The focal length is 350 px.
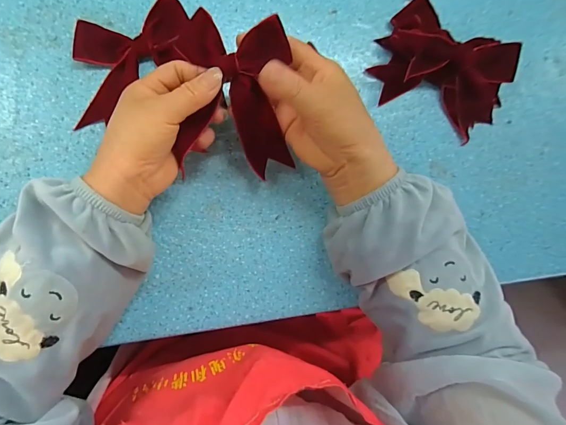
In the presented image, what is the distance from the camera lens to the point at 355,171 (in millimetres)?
282

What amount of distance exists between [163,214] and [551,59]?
1.526 ft

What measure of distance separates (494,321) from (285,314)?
0.165 metres

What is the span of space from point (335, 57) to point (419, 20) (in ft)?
0.294

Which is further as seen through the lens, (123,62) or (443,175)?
(443,175)

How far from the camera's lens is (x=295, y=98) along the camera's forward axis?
0.245 m

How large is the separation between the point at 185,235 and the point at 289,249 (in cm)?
9.9

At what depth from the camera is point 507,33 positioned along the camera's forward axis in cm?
41.4

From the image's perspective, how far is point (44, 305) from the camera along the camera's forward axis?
0.212m

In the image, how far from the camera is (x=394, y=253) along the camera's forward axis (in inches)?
11.04

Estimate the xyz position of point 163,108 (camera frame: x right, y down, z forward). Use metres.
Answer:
(-0.086, -0.074, 0.231)

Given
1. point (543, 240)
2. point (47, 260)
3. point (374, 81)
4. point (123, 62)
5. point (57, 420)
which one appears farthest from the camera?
point (543, 240)

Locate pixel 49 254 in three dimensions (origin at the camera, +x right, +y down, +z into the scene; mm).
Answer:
(-155, 28, 211)

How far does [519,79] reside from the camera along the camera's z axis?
41.8 centimetres

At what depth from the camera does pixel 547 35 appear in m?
0.429

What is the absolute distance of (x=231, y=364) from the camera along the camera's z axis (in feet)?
1.105

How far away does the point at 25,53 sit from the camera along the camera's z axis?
10.91 inches

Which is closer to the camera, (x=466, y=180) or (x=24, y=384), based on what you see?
(x=24, y=384)

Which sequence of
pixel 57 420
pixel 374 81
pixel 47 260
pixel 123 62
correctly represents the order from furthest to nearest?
pixel 374 81, pixel 123 62, pixel 57 420, pixel 47 260

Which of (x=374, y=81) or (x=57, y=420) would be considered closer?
(x=57, y=420)

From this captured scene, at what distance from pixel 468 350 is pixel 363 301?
0.267ft

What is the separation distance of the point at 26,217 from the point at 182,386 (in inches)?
8.23

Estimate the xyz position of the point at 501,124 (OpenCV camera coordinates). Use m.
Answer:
(0.232, -0.098, 0.409)
